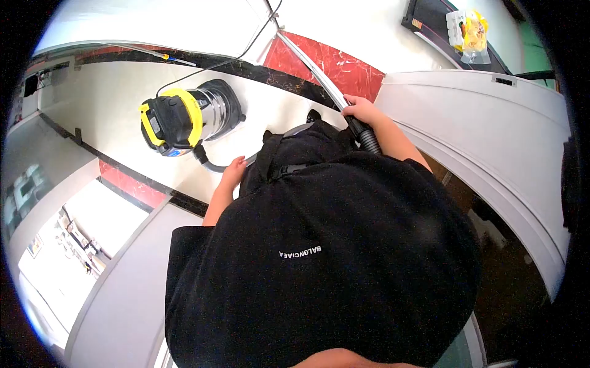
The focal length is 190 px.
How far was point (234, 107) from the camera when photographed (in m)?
1.090

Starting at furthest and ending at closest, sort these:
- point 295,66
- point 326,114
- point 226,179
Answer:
1. point 326,114
2. point 295,66
3. point 226,179

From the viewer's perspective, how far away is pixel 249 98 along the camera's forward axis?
1184 mm

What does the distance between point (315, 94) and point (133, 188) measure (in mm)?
2197

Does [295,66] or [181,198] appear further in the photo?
[181,198]

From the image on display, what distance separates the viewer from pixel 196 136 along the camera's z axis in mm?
795

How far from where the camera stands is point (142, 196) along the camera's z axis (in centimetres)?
163.9

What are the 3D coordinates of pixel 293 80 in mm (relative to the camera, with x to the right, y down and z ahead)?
(29, -678, 1088)

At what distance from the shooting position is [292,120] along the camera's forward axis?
121.8 cm

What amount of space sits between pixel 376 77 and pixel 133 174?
8.109 ft

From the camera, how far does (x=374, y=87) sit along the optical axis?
1064 millimetres

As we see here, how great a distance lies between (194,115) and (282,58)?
700 mm

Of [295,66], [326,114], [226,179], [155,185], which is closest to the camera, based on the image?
[226,179]

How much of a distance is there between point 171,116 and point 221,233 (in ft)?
1.938

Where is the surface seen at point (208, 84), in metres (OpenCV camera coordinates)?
(-0.550, -0.691, 1.084)

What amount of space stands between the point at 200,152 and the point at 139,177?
4.338ft

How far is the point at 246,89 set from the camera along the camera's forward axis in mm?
1151

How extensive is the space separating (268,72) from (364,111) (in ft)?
2.978

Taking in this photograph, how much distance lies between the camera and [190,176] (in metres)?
1.580

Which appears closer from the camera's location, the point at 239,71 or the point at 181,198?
the point at 239,71

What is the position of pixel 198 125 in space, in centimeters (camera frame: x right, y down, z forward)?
(-40.8, -26.9, 75.8)

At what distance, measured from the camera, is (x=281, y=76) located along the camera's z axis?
42.38 inches
